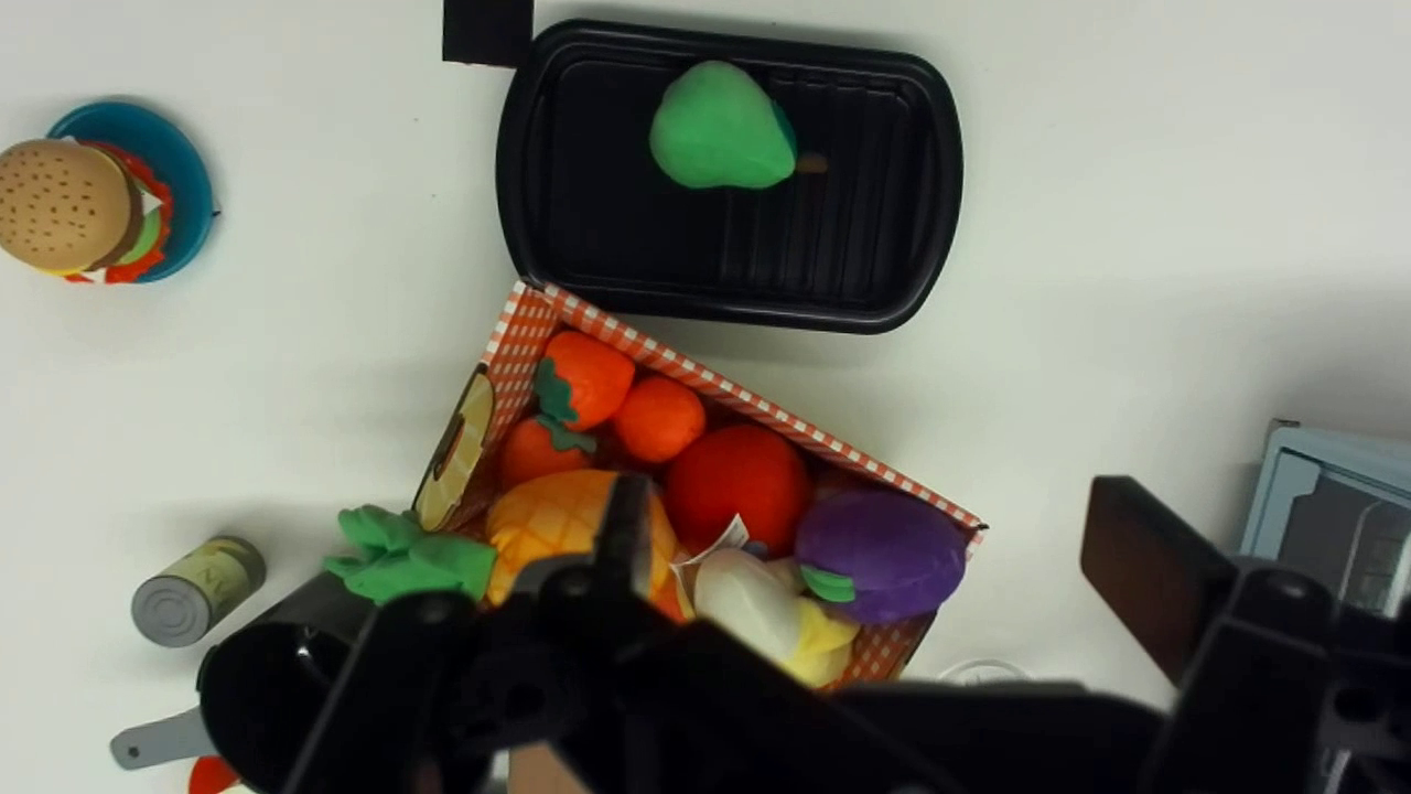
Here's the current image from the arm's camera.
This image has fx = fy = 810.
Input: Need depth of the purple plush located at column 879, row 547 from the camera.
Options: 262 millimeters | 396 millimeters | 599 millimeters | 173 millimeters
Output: 396 millimeters
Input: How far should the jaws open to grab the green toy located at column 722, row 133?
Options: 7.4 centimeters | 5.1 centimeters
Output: 7.4 centimeters
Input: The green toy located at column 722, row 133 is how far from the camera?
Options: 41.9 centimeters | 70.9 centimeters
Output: 41.9 centimeters
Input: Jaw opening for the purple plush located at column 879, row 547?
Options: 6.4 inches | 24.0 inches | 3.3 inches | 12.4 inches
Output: 3.3 inches
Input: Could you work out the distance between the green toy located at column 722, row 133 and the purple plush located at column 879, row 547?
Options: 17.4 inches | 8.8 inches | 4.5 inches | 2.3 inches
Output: 8.8 inches
